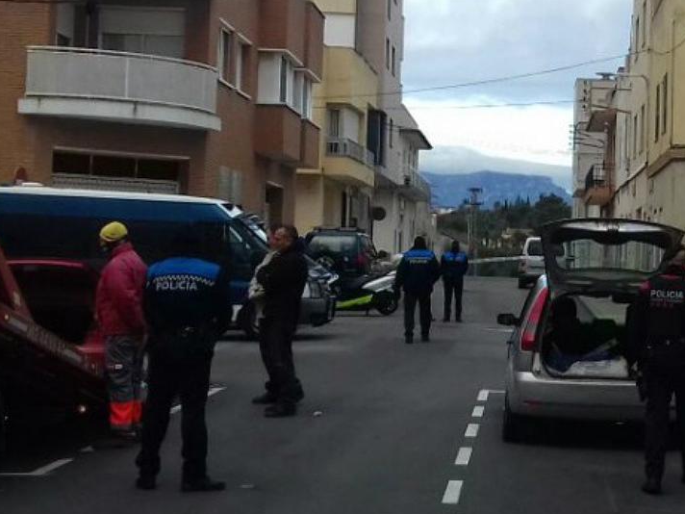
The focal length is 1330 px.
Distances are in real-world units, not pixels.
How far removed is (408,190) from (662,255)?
57637 mm

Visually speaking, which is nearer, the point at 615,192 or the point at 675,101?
the point at 675,101

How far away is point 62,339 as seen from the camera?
11.5 m

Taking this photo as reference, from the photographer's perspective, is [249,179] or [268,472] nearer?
[268,472]

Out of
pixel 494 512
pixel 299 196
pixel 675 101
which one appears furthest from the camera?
pixel 299 196

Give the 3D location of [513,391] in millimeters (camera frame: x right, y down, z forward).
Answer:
(1513, 1190, 11683)

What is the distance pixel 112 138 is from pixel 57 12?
2.90 m

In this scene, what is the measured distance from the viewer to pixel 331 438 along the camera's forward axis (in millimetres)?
11977

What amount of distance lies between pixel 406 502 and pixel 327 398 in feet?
18.0

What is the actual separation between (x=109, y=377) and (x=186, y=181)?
1993 centimetres

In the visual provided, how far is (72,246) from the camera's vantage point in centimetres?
2060

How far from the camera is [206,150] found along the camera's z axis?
30720 millimetres

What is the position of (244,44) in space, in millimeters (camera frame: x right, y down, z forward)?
(-2509, -5461, 34332)

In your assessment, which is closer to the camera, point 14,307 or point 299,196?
point 14,307

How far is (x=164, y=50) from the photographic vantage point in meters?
31.0

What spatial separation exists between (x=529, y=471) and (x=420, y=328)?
1225 cm

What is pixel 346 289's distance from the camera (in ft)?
95.3

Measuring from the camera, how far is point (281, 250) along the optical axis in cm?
1298

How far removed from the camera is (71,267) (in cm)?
1210

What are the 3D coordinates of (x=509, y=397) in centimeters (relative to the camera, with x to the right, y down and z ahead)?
(150, 126, 1182)

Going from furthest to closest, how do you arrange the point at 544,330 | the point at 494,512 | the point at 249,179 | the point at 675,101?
the point at 249,179 → the point at 675,101 → the point at 544,330 → the point at 494,512

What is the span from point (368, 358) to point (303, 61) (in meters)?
20.0

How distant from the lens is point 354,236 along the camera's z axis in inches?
1266
